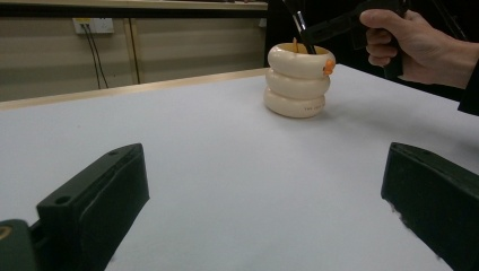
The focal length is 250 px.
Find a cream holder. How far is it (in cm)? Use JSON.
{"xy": [298, 81], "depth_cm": 35.6}
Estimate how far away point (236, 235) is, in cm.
20.1
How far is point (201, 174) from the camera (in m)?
0.26
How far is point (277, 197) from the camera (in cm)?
24.2
